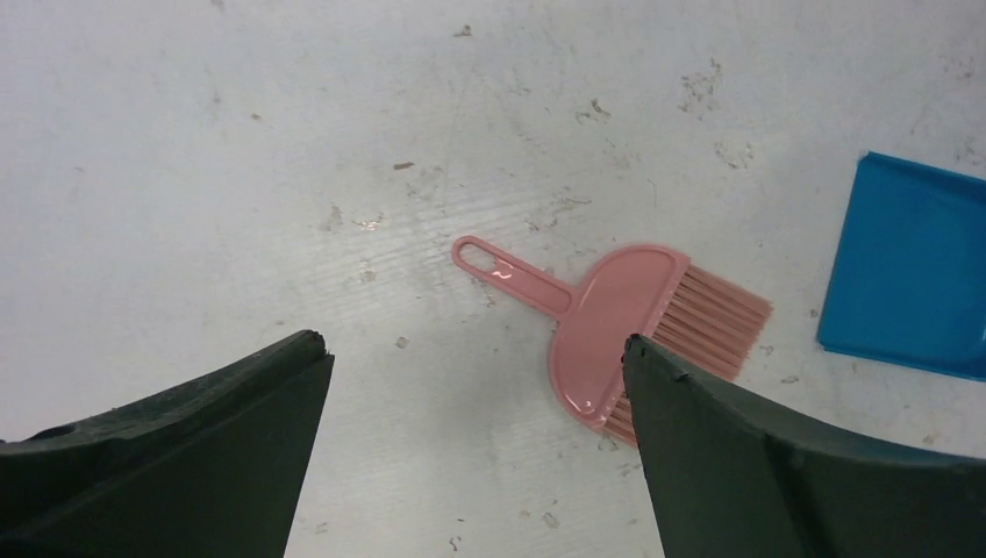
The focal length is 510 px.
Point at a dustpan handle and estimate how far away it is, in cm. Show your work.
Location: (515, 276)
Endpoints: (454, 245), (570, 306)
Size in the image = sqrt((570 - 454)^2 + (306 - 245)^2) = 131 px
Real size ≈ 8.2 cm
Distance from the camera = focal length * real size / size in the image = 510 * 8.2 / 131 = 31.9 cm
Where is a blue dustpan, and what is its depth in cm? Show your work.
Location: (905, 301)
Endpoints: (900, 364), (939, 168)
Size in the image = sqrt((939 - 900)^2 + (364 - 168)^2) = 200 px
Real size ≈ 12.6 cm
Distance from the camera = focal length * real size / size in the image = 510 * 12.6 / 200 = 32.1 cm
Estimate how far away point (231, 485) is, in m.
0.096
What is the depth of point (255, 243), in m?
0.314
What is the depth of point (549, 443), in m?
0.314
